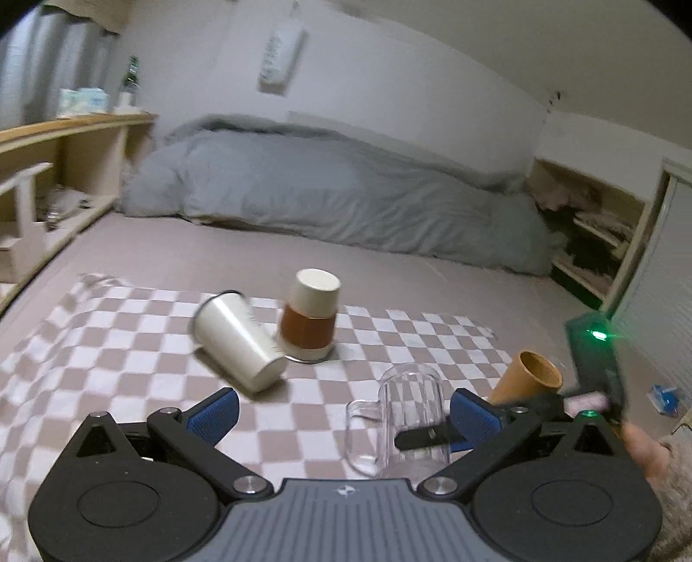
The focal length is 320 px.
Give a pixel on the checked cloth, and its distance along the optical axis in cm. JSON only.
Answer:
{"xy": [130, 346], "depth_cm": 33.7}

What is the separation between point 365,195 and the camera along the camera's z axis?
1102 mm

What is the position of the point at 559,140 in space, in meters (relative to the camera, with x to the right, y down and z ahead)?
(1.205, -0.989, 1.329)

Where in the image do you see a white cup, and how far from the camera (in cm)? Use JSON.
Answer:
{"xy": [236, 342], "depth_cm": 33.5}

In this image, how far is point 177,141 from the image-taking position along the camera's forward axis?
93.7 cm

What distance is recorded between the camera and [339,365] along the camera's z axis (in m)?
0.431

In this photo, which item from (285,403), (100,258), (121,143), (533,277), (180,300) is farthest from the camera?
(533,277)

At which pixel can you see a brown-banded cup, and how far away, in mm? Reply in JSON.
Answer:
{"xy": [309, 316], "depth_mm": 392}

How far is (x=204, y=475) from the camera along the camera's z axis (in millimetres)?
64

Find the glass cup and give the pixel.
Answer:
(409, 415)

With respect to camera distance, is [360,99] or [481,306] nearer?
[481,306]

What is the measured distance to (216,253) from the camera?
2.517 ft

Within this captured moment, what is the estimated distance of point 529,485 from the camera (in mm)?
54

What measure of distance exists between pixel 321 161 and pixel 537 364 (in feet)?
3.329

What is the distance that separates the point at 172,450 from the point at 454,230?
131.3 cm

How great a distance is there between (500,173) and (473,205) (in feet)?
1.338

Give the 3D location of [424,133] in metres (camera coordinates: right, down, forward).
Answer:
(0.376, -0.863, 1.331)

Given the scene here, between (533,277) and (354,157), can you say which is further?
(533,277)

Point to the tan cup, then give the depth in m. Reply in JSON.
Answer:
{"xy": [530, 376], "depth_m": 0.311}

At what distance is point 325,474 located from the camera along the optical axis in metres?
0.284

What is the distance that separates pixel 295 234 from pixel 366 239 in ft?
0.825

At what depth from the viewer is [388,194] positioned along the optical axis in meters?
1.161
